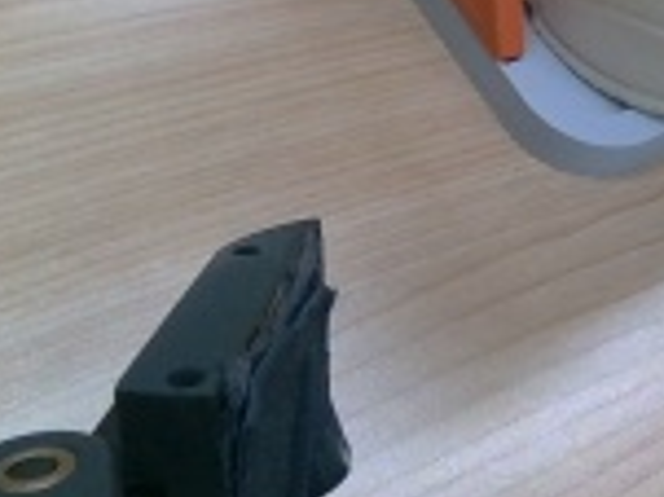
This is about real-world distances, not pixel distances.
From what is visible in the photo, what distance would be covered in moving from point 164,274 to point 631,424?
97 mm

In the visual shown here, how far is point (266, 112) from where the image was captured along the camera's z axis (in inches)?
8.29

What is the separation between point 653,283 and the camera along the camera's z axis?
0.203 metres

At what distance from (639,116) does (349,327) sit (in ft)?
0.271

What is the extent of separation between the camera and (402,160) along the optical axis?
0.687ft

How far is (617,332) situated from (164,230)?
0.095 metres

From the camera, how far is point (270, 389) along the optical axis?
8.3cm

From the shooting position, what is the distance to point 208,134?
0.206 metres

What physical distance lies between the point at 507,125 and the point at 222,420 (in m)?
0.155

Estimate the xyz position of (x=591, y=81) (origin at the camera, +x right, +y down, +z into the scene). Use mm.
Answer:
(59, -38, 211)

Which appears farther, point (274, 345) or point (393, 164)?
point (393, 164)

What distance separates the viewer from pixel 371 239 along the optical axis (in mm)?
199

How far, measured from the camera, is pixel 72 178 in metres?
0.197

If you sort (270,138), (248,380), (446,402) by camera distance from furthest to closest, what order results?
(270,138) > (446,402) > (248,380)

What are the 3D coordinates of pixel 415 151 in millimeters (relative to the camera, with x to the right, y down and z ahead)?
(19, -21, 211)

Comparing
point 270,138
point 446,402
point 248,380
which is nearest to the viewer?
point 248,380

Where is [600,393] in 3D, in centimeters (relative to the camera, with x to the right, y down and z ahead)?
(5.5, 3.0, 18.8)

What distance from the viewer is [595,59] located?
0.679 feet

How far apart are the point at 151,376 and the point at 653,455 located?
136 mm

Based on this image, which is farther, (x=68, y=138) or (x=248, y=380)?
(x=68, y=138)

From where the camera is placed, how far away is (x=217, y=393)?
0.243 feet

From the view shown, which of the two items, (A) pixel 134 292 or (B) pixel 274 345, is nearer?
(B) pixel 274 345

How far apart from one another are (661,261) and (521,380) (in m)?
0.046
